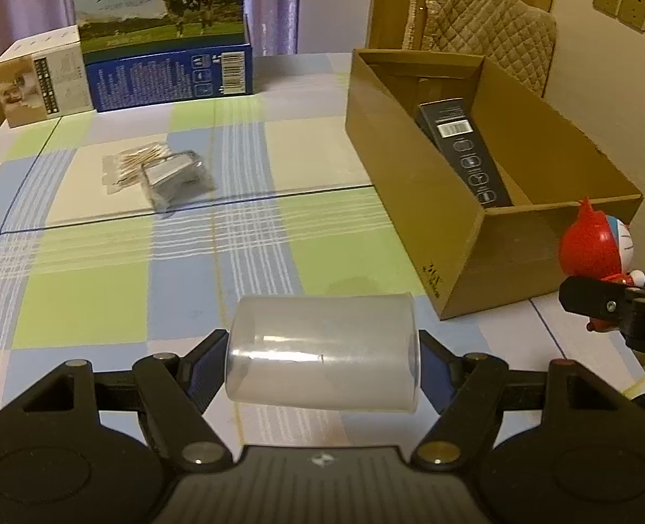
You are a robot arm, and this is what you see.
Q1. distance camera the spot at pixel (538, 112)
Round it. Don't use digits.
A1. forty-three centimetres

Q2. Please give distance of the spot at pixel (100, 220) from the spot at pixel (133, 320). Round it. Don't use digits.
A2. sixteen centimetres

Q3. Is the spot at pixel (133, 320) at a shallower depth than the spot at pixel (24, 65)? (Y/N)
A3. Y

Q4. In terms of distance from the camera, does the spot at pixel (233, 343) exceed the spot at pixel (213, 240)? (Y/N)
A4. N

